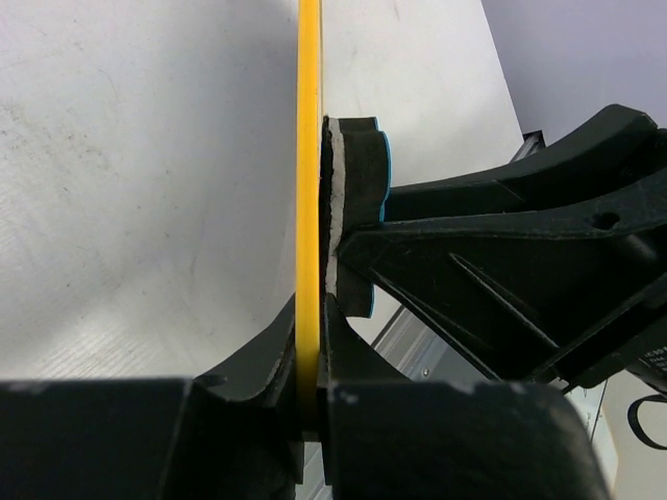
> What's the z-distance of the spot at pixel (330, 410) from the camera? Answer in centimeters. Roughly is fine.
3 cm
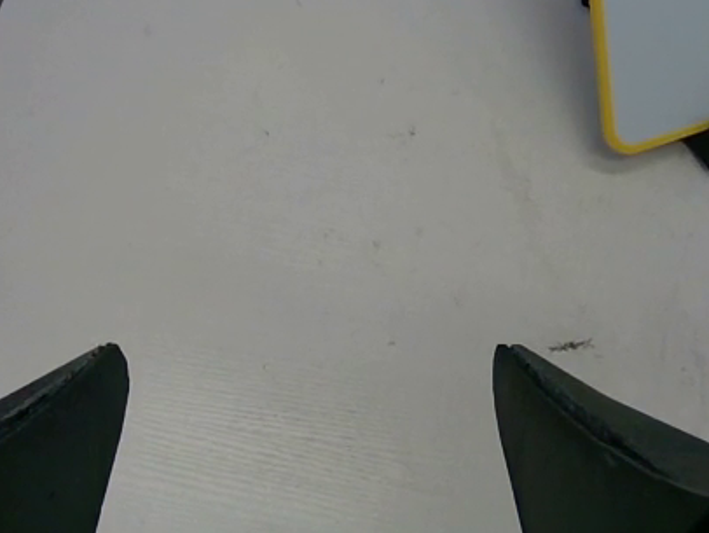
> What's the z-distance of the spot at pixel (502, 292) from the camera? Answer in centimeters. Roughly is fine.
42 cm
